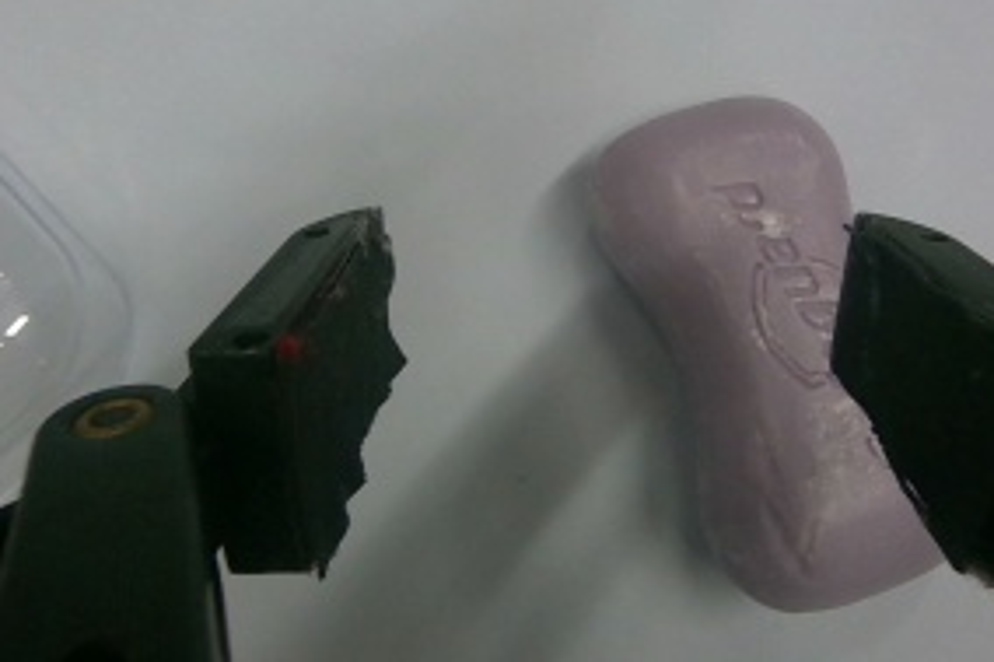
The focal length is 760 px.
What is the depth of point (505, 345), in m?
0.156
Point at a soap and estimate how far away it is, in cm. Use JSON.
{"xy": [750, 348], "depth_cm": 13.1}
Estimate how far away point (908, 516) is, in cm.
12.5
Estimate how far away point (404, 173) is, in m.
0.165
